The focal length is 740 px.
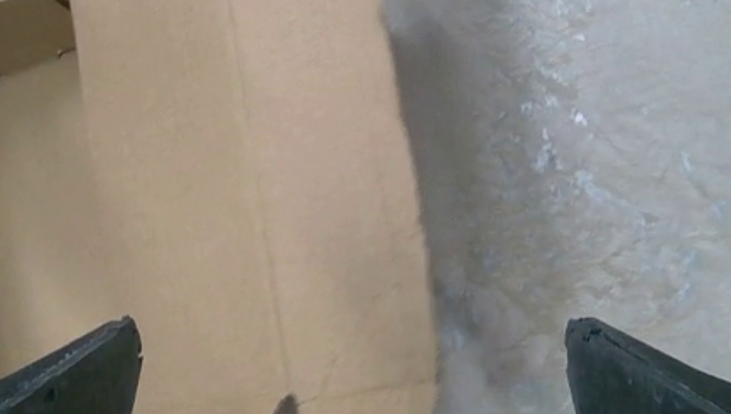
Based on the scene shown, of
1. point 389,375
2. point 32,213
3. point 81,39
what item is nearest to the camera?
point 389,375

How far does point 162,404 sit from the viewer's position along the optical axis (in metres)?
0.231

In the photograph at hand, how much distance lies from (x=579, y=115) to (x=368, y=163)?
0.097 m

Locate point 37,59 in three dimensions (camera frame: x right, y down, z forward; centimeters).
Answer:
(-15.6, -7.0, 34.5)

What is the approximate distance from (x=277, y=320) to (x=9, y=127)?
216 mm

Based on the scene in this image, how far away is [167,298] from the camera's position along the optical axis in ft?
0.775

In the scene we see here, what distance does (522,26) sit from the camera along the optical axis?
0.273m

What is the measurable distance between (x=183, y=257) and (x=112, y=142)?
0.056 m

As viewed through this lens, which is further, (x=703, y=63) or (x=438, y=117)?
(x=438, y=117)

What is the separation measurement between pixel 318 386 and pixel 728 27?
0.177m

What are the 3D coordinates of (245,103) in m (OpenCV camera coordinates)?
(-0.037, -0.032, 0.223)

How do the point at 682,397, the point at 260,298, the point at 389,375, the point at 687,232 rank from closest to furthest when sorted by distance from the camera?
the point at 682,397 → the point at 389,375 → the point at 260,298 → the point at 687,232

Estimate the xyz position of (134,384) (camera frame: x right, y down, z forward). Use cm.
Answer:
(-4.5, 3.4, 14.2)

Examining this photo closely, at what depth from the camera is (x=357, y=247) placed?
0.656 feet

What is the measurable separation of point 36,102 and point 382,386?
0.246 m

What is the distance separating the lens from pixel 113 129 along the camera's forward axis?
0.849 feet

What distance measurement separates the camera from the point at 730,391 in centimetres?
9.9

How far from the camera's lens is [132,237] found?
252 millimetres

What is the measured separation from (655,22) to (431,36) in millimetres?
83

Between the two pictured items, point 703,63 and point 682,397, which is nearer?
point 682,397

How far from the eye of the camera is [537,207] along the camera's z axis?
0.854ft

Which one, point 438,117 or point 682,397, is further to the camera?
point 438,117

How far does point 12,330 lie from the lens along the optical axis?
0.341 metres
